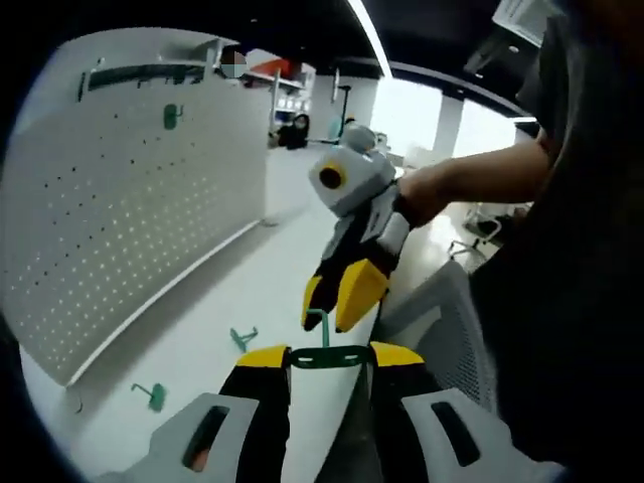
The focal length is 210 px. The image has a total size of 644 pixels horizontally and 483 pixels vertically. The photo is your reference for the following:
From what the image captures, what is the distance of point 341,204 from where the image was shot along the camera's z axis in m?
0.220

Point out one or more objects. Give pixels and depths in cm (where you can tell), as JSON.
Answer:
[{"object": "green hook", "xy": [323, 350], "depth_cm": 10.5}, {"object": "white pegboard", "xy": [121, 212]}]

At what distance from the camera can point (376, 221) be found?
0.172 m

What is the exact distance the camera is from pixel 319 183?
209 millimetres

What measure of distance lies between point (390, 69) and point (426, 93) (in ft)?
3.528

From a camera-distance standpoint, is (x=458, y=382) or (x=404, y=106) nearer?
(x=458, y=382)

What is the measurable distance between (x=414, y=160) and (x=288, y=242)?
5.272 metres

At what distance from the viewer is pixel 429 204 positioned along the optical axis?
22.4cm

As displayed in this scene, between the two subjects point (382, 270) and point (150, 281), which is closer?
point (382, 270)

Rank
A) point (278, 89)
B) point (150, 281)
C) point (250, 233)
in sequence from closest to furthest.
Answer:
1. point (150, 281)
2. point (250, 233)
3. point (278, 89)

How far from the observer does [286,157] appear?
4.914ft

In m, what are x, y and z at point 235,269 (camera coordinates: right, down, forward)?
(-0.192, 0.049, 0.431)

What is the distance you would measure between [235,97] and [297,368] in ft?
1.704

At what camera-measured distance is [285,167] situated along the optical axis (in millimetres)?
1214

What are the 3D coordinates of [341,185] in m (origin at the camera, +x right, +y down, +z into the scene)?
(0.016, -0.058, 0.200)

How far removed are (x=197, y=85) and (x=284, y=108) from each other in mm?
4030

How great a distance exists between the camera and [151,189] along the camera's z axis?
25.5cm

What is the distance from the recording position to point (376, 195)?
0.202 m
